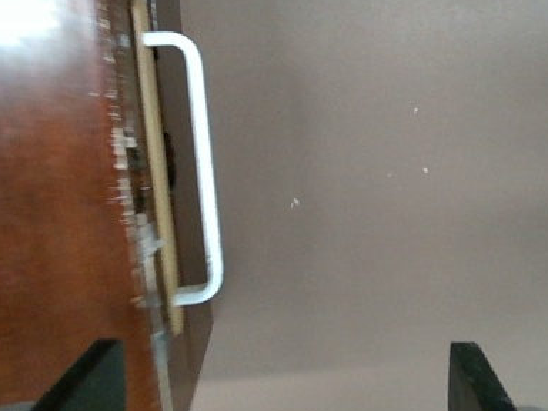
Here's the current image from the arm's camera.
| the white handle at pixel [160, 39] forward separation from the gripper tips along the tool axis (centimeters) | 16.7 |
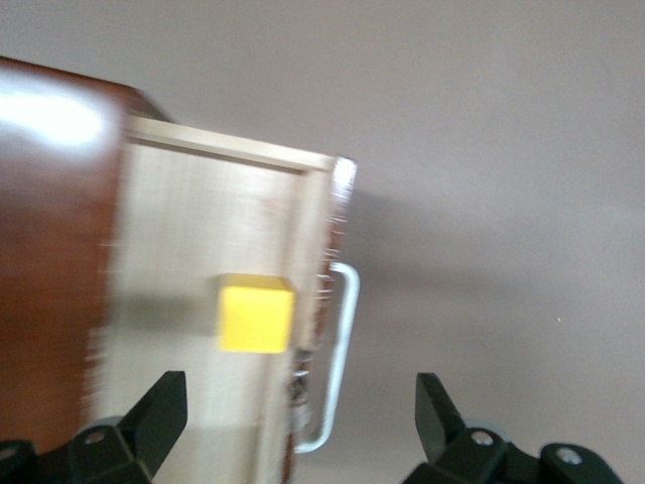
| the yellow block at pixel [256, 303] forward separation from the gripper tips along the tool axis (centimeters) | 10.4 |
